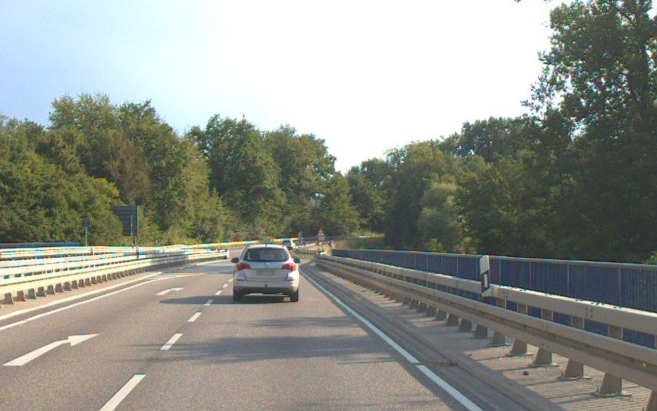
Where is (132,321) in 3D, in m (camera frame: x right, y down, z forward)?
(-3.45, 1.95, 19.86)

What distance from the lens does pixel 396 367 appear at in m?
13.9

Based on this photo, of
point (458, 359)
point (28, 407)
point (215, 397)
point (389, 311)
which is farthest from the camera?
point (389, 311)

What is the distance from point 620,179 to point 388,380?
70.4 metres

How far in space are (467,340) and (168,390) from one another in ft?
19.9

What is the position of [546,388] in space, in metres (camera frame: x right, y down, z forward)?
(2.14, 1.71, 11.17)

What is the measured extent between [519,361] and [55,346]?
6449 millimetres

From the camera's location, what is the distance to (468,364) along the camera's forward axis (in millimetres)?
14106

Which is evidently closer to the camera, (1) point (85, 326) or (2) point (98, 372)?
(2) point (98, 372)

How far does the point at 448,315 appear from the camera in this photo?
801 inches

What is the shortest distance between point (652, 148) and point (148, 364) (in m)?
70.9

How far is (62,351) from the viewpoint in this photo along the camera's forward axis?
15.1 metres

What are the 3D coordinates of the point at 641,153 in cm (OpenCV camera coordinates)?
(2156, -345, 7927)

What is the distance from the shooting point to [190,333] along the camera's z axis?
1776 cm

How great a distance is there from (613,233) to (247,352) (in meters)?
68.5

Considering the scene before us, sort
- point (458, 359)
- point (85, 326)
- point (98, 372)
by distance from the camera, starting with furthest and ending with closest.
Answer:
point (85, 326) → point (458, 359) → point (98, 372)

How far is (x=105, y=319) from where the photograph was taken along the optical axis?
68.6ft

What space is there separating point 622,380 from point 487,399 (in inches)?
51.0

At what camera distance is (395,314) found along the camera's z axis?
22204 mm

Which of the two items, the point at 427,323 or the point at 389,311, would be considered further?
the point at 389,311

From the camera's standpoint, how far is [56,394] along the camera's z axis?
11.1m

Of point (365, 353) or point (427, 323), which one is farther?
point (427, 323)

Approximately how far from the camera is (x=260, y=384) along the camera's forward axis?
11992mm
